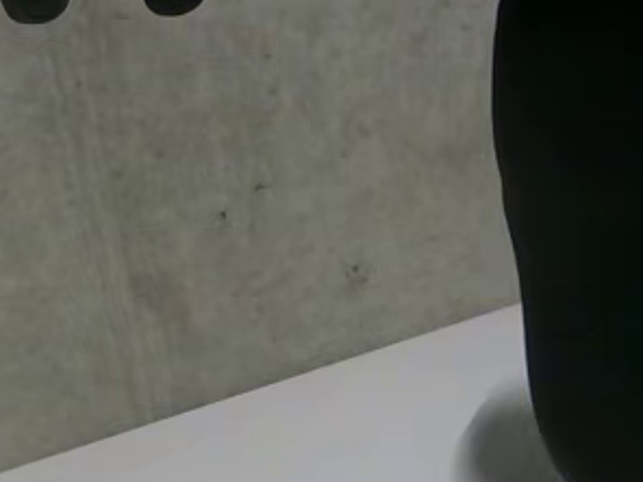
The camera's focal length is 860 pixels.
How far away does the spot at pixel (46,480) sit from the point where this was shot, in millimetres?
roughly 608 millimetres

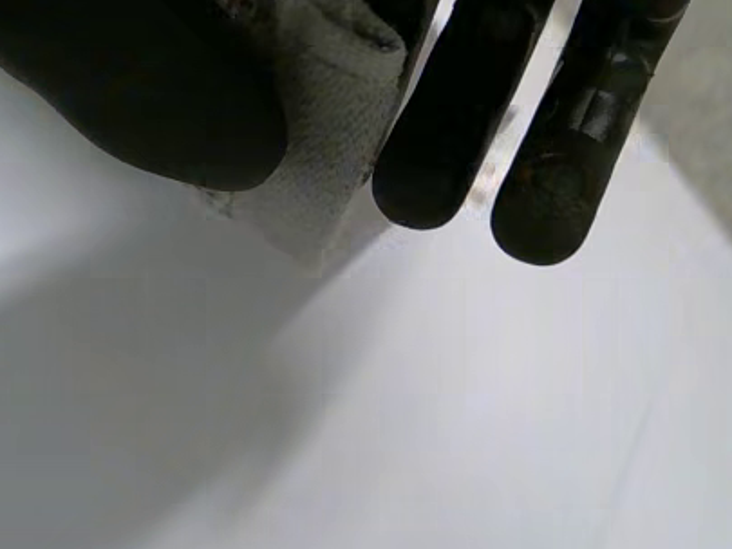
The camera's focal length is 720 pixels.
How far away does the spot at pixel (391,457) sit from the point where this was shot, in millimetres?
roughly 263 millimetres

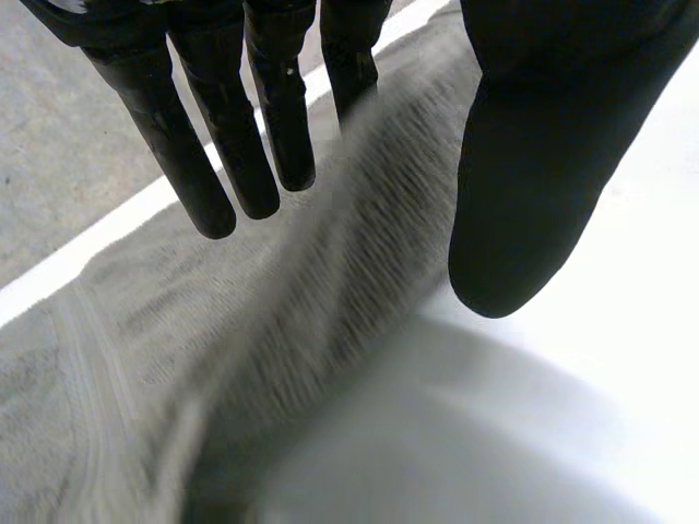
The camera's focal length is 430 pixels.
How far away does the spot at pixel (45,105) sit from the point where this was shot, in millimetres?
roughly 540 millimetres

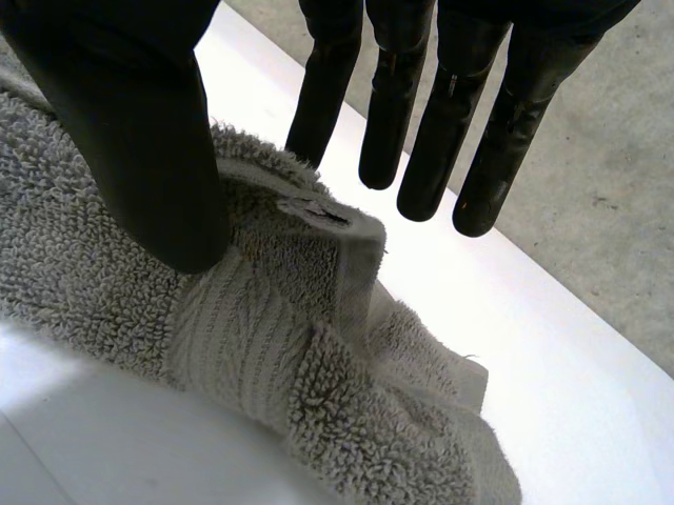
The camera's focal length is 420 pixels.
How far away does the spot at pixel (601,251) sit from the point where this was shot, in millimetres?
roughly 516 millimetres

